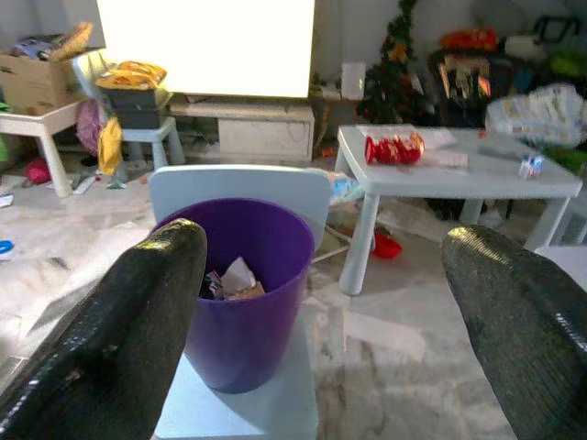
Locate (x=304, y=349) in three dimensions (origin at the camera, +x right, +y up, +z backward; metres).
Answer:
(0.029, -0.301, -0.829)

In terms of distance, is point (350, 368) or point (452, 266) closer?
point (452, 266)

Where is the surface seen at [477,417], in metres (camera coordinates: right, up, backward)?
(0.505, -0.553, -1.009)

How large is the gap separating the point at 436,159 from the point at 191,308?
1334 millimetres

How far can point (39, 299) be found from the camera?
1299 mm

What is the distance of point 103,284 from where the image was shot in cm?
6.6

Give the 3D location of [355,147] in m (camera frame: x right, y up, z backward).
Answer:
(0.232, 0.248, -1.365)

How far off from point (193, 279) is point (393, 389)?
1136mm

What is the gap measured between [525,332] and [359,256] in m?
1.24

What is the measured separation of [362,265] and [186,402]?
770 mm

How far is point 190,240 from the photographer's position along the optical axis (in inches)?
3.56

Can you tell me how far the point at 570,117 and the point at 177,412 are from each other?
75.60 inches

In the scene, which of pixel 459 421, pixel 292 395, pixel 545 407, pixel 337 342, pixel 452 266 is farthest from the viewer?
pixel 337 342

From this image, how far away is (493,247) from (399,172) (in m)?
1.16

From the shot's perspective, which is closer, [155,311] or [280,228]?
[155,311]

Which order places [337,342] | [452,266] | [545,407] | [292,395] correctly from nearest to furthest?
[545,407] < [452,266] < [292,395] < [337,342]

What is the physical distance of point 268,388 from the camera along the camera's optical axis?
750mm

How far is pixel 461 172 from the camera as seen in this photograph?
1222 mm

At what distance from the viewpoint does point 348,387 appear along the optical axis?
106.8cm

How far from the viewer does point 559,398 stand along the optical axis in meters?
0.06

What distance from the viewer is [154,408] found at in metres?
0.07

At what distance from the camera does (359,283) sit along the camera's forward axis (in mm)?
1358

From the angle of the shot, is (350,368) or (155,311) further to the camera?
(350,368)
